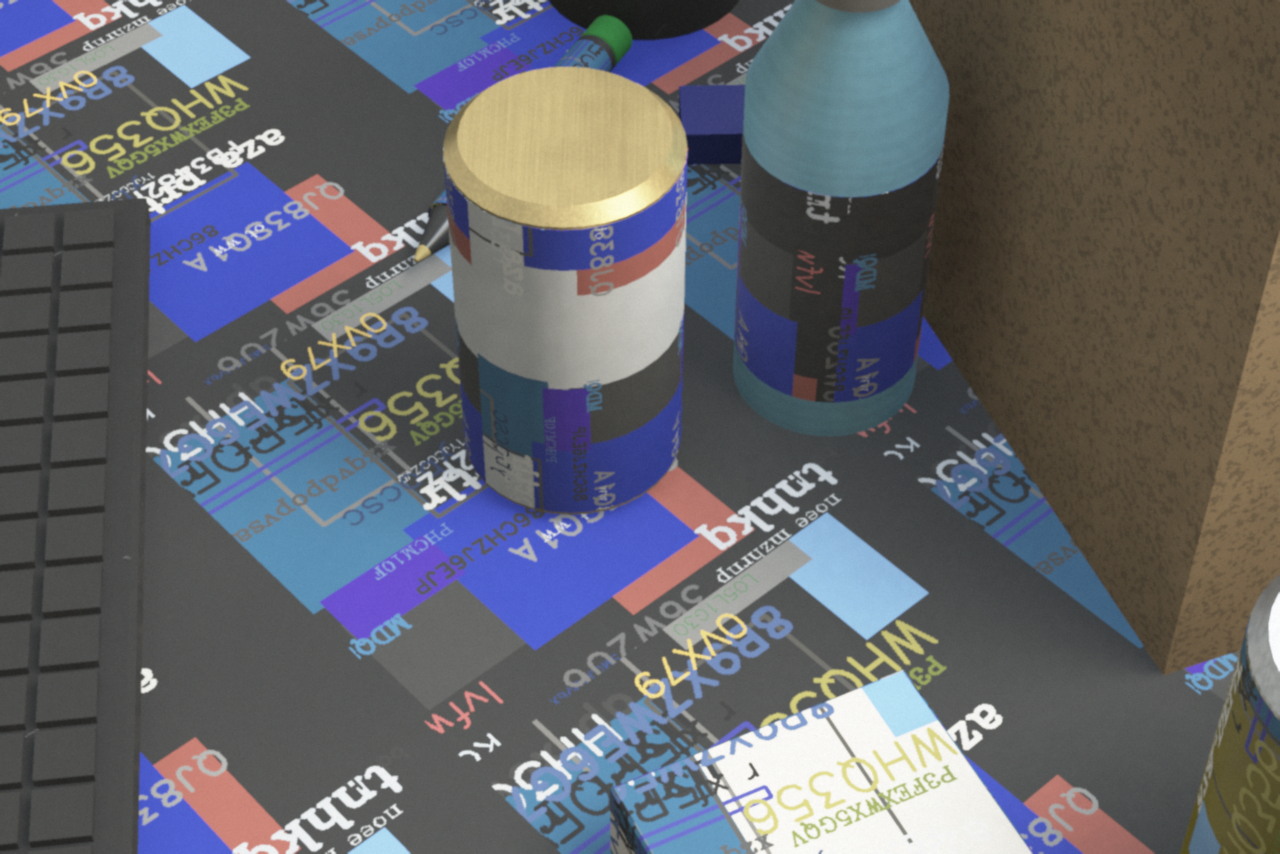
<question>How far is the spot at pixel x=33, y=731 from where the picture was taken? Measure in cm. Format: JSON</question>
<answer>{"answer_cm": 65.0}</answer>
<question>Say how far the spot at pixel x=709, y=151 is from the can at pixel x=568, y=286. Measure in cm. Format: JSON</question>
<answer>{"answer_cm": 19.2}</answer>
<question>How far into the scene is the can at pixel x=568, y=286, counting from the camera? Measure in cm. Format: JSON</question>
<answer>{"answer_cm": 64.9}</answer>
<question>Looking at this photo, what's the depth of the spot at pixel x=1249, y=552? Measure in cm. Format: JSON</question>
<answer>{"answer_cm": 65.3}</answer>
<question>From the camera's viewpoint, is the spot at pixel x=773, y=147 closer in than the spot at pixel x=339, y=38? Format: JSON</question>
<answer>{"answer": true}</answer>
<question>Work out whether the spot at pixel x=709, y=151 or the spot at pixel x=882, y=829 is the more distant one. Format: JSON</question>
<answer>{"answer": "spot at pixel x=709, y=151"}</answer>
